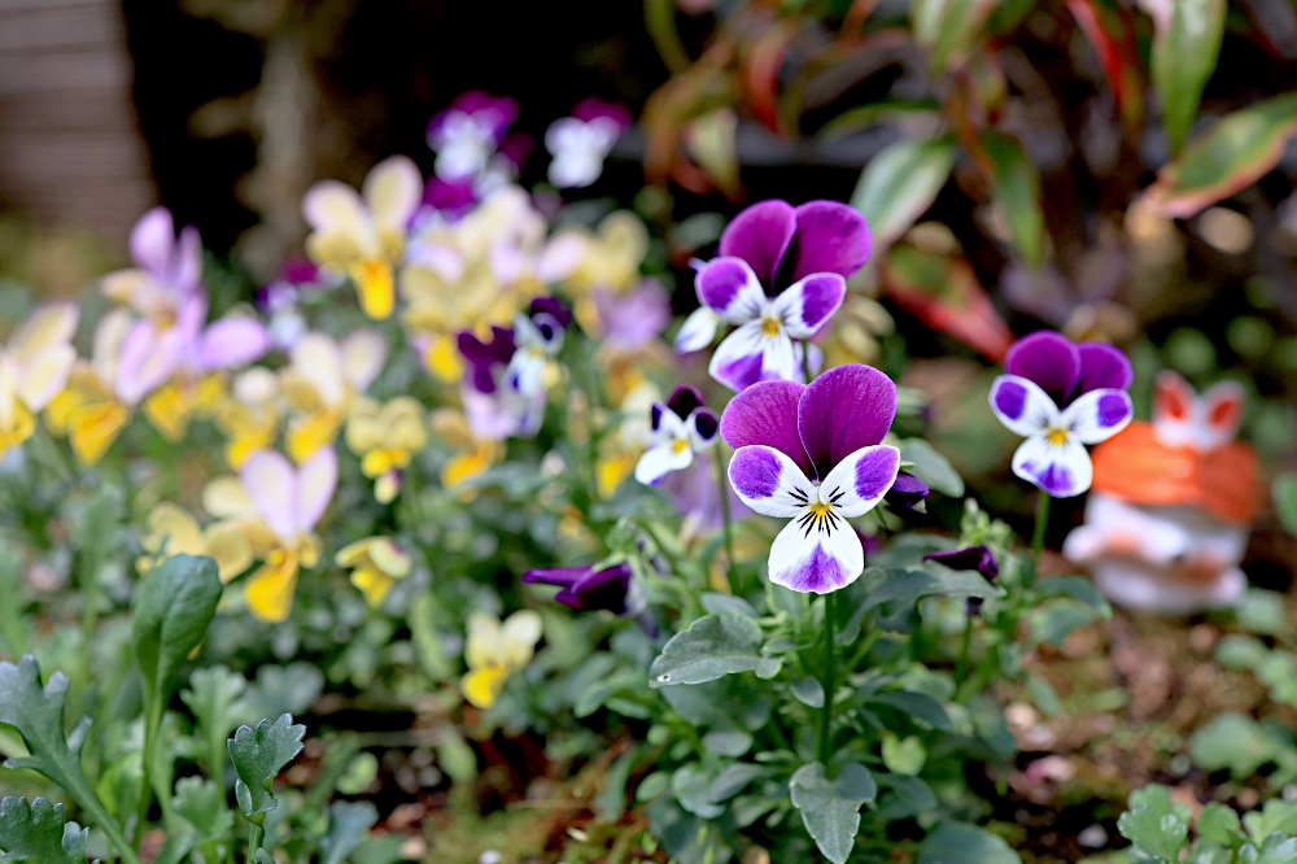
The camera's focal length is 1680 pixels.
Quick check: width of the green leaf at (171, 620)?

I'd estimate 1.5 centimetres.

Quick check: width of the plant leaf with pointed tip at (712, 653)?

I'd estimate 1.1 centimetres.

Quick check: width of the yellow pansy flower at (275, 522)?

I'd estimate 2.5 centimetres.

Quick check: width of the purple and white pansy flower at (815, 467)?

I'd estimate 2.8 centimetres.

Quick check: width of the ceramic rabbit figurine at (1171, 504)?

I'd estimate 4.4 centimetres.

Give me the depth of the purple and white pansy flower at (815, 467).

Approximately 28.8 centimetres.

